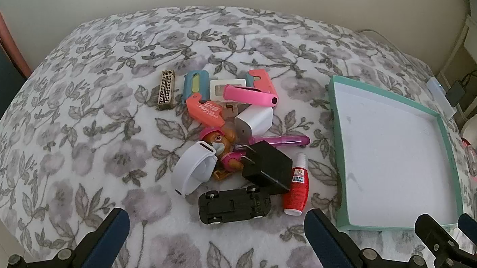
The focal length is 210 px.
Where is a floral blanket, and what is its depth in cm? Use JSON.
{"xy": [82, 143], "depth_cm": 28.4}
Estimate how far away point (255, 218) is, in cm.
20.1
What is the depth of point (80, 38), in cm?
49.5
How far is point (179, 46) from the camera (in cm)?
38.3
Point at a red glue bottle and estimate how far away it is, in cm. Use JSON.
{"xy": [294, 201], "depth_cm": 20.4}
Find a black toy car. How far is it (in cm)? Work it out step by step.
Pixel: (250, 202)
Opposite edges: (199, 209), (270, 199)
Apparent span = sqrt((270 - 199)^2 + (209 - 199)^2) = 72 px
Real span ≈ 7.4 cm
Distance from the camera = focal length * real span / apparent span = 210 * 7.4 / 72 = 21.6 cm
